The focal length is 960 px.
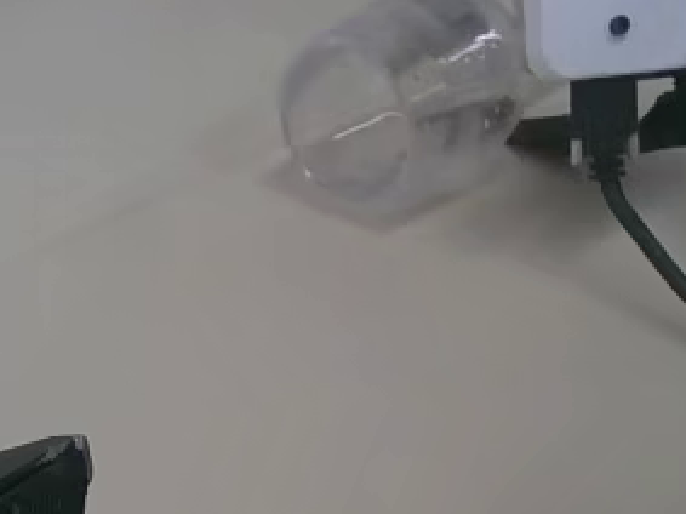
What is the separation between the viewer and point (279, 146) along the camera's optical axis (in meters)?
0.385

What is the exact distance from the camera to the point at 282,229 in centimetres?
33.4

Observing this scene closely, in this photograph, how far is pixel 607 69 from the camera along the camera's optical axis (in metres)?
0.279

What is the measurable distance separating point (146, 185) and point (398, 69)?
0.102 meters

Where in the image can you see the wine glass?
[403,100]

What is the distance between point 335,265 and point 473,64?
0.270ft

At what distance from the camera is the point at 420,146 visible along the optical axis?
32.9cm

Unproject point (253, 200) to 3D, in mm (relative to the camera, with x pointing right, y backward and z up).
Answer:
(-32, -349, 20)

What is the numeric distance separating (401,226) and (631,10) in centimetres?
10.4

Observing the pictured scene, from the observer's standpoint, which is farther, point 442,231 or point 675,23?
point 442,231

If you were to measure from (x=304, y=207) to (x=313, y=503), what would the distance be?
5.69 inches

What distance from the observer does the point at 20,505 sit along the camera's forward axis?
3.21 inches

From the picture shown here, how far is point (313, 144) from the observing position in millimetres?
345

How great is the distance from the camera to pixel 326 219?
0.340 m

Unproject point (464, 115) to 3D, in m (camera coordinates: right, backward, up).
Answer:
(0.041, -0.333, 0.047)

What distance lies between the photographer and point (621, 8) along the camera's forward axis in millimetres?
276
